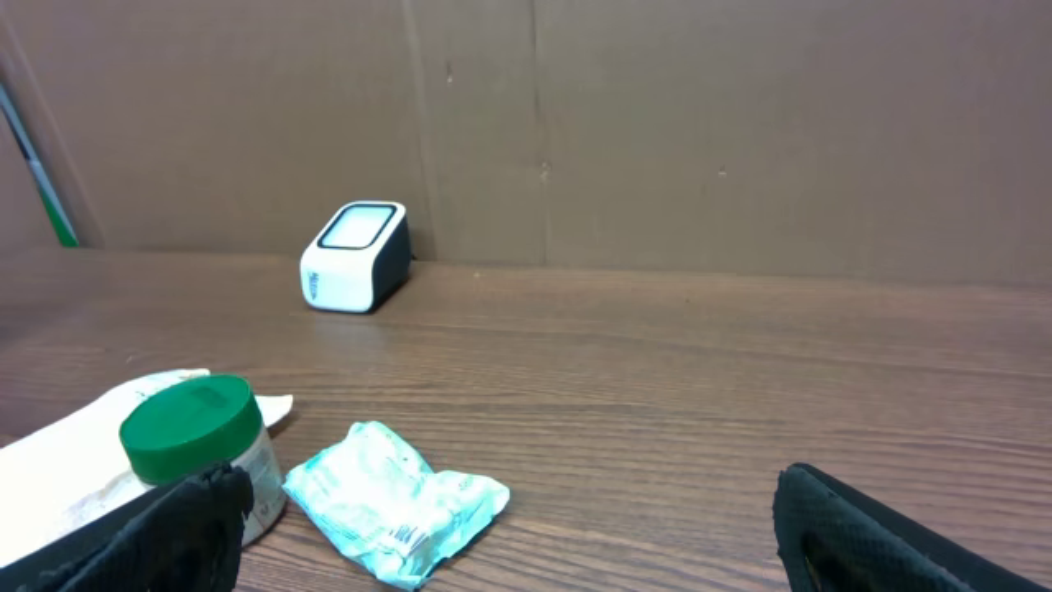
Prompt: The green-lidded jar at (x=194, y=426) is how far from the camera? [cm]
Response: 27.9 cm

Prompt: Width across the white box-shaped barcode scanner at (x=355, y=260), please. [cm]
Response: 12.0 cm

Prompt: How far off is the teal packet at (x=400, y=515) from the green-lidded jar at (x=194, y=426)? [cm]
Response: 11.9 cm

